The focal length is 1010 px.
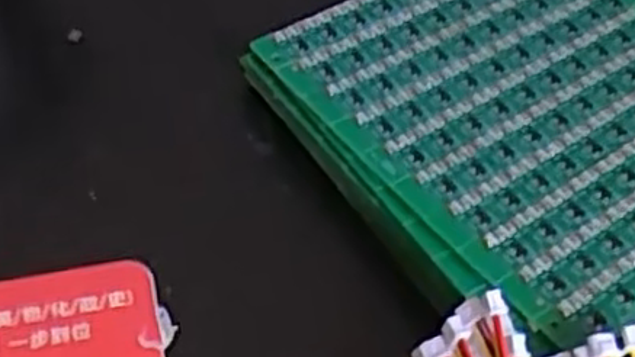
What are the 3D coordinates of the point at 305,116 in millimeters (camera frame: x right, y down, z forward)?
(-2, -13, 215)

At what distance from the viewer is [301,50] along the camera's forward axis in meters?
0.221

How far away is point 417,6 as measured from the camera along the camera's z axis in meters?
0.233

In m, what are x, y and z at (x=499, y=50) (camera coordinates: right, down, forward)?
(0.042, -0.029, 0.228)

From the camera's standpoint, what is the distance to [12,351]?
19.0cm

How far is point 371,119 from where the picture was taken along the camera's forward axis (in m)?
0.211

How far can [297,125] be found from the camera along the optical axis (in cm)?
21.9

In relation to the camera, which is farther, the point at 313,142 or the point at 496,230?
the point at 313,142

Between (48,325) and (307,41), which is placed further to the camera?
(307,41)

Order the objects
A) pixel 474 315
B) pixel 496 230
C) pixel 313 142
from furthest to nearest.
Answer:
pixel 313 142 > pixel 496 230 > pixel 474 315

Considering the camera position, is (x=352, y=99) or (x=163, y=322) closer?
(x=163, y=322)

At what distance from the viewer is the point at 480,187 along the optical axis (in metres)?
0.203

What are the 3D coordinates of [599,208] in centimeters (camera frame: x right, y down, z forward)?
(5.7, 0.6, 20.1)

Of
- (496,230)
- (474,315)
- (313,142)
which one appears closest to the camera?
(474,315)

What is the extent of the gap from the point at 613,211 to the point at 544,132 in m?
0.023

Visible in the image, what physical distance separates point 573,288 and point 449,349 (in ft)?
0.096

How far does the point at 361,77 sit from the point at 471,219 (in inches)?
1.68

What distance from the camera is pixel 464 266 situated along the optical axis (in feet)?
0.631

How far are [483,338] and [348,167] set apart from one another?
0.050 meters

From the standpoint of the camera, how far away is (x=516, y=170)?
206 millimetres

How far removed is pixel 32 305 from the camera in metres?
0.195

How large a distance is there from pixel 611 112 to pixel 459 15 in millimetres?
42

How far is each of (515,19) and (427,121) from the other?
0.132 feet
